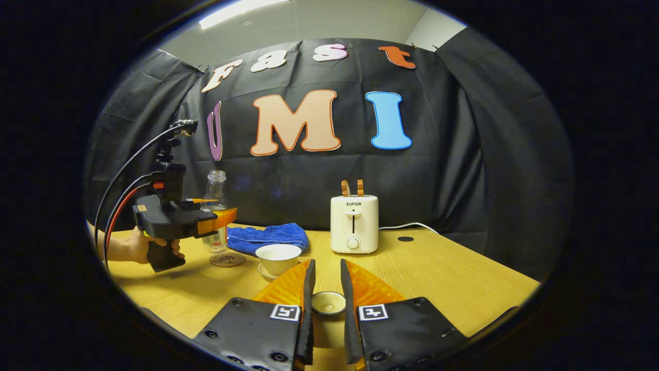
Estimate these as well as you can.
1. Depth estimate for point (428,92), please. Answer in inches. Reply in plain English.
In camera coordinates, point (428,92) has a depth of 22.1 in.
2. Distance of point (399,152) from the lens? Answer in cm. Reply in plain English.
The z-distance from the camera to point (399,152) is 59.8 cm.
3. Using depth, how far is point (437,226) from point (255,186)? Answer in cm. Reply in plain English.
Between point (437,226) and point (255,186), the distance is 83.5 cm.
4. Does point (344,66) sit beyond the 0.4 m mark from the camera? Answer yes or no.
Yes.
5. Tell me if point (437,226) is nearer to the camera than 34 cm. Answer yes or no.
No.
